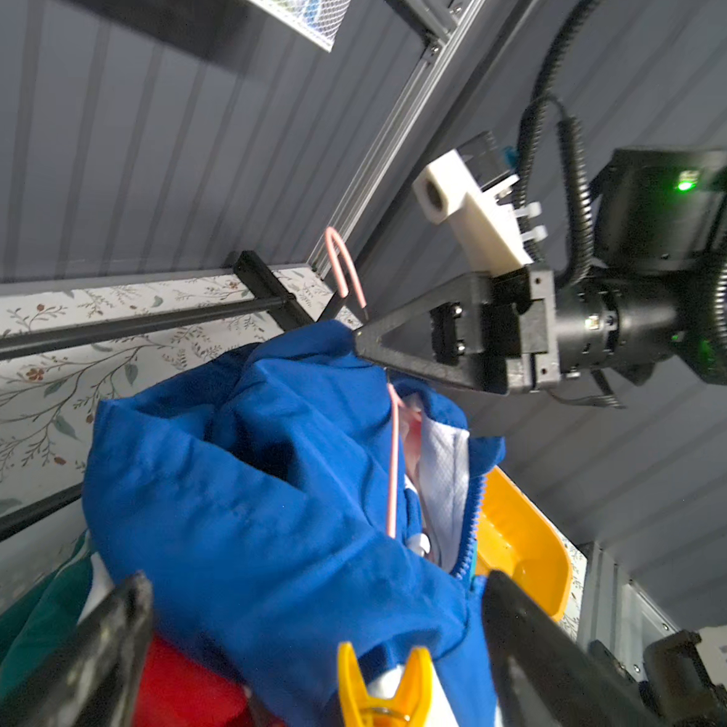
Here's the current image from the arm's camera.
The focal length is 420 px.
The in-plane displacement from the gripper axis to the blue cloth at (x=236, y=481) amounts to 3 centimeters to the left and 4 centimeters down.
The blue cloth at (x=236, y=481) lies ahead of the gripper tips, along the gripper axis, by 7 centimeters.
